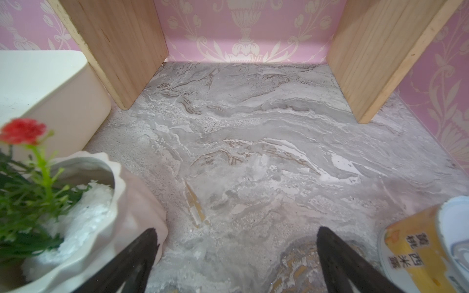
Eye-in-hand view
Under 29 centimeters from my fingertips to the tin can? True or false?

true

